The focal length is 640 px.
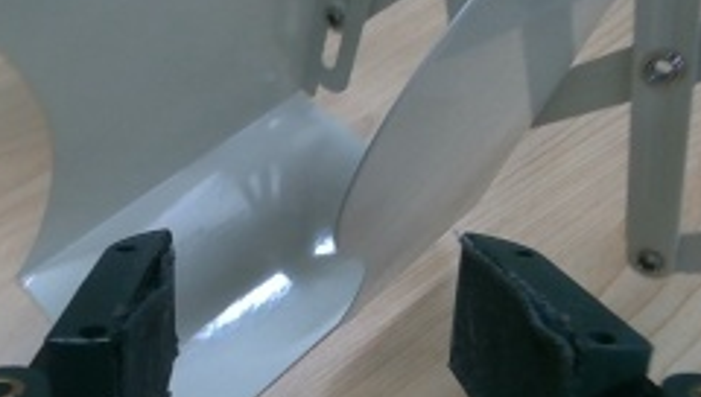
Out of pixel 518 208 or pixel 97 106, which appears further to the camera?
pixel 518 208

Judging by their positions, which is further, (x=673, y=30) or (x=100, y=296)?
(x=673, y=30)

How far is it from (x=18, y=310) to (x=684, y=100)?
0.20m

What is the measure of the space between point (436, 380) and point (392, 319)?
0.082ft

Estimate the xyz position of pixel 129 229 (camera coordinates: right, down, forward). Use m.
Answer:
(-0.081, 0.011, 0.223)

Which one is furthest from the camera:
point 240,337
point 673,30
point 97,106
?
point 240,337

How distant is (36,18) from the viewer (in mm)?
151

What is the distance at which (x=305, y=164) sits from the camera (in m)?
0.25

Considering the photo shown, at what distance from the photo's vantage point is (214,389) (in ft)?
0.64

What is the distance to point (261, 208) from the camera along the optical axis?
23.9cm

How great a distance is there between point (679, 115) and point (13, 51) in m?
0.17

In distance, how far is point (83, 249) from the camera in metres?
0.21

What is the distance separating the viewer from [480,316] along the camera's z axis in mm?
99

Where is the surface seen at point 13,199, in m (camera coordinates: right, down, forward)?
(-0.125, 0.000, 0.220)

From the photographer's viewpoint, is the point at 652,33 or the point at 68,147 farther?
the point at 68,147

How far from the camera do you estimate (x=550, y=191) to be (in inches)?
10.60

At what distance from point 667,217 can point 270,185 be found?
0.430 feet

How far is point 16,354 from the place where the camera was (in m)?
0.19

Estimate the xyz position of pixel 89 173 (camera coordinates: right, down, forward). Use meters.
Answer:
(-0.088, -0.009, 0.203)

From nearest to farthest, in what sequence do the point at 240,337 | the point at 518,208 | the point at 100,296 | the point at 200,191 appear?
the point at 100,296, the point at 240,337, the point at 200,191, the point at 518,208

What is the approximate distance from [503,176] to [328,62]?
8.7cm

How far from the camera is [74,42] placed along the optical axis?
6.50 inches
